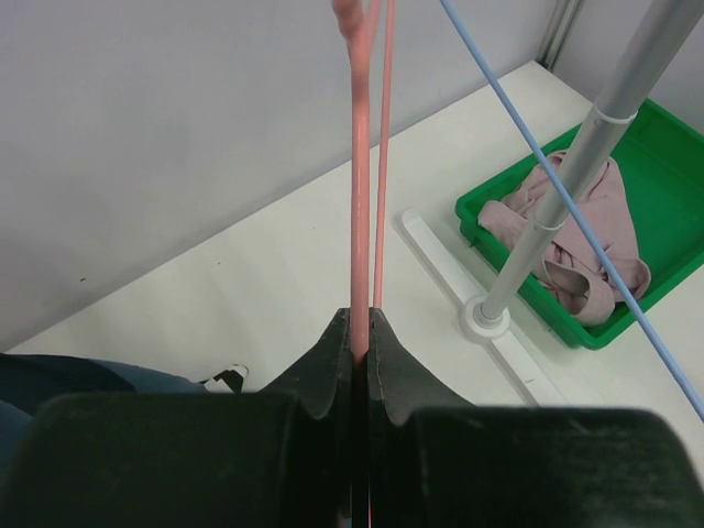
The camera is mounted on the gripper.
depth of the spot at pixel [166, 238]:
58.6 centimetres
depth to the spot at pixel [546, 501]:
2.9 centimetres
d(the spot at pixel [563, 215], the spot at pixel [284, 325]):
36.9 centimetres
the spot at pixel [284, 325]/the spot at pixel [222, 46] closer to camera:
the spot at pixel [222, 46]
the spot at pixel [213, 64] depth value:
44.0 centimetres
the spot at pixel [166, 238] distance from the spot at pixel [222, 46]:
27.1 centimetres
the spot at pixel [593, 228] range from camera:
58.1 centimetres
